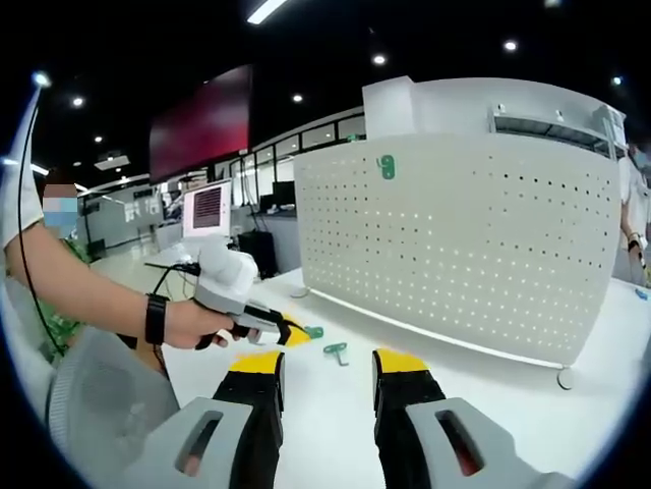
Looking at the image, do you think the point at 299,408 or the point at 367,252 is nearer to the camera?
the point at 299,408

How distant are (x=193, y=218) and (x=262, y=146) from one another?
5.055 m

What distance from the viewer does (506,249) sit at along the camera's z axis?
0.811 feet

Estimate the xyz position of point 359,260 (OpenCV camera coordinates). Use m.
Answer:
(0.065, 0.017, 0.456)

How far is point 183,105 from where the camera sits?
560mm

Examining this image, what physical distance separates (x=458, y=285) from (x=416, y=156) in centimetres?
23.0

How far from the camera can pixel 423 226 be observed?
34.0 cm

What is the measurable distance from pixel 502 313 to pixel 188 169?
100.6 cm

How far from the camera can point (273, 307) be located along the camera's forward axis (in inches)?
20.78

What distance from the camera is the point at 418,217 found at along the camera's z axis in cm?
34.3

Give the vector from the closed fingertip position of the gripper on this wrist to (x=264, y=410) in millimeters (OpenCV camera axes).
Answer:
(-33, -1, -71)

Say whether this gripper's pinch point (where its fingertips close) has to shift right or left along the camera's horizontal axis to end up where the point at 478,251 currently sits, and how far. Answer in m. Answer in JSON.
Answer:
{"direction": "right", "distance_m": 0.224}

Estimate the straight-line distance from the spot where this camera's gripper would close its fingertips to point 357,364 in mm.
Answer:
246

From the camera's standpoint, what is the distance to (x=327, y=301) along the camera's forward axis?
1.795 ft

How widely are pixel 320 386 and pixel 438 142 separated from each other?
0.425 metres

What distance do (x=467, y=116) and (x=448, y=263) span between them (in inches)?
104.18

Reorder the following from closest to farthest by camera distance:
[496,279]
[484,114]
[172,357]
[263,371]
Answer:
1. [263,371]
2. [496,279]
3. [172,357]
4. [484,114]

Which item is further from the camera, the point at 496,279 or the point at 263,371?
the point at 496,279

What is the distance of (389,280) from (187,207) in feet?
2.996

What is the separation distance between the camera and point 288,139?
4.578 m

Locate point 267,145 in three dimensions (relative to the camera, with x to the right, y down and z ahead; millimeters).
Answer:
(-1605, -2762, 4906)

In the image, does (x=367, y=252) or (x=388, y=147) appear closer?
(x=388, y=147)

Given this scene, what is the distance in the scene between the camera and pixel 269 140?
15.425ft

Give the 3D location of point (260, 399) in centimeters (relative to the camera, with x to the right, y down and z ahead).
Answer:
(-2.5, 5.3, 6.2)

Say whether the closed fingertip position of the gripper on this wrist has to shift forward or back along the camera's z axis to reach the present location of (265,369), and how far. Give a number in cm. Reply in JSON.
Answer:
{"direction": "back", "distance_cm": 4.5}

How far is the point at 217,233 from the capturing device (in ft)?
2.527

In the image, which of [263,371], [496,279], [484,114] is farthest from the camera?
[484,114]
